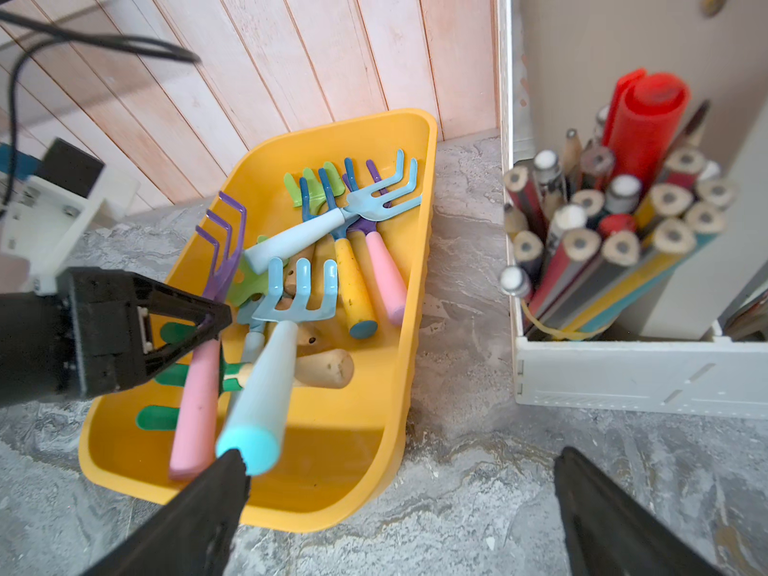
**distance left right from fingers to the white file organizer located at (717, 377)?
a) left by 152 mm
b) right by 152 mm**
b

**30 mm forward along the gripper axis — would that still leave it short of the white file organizer?
a) Yes
b) No**
a

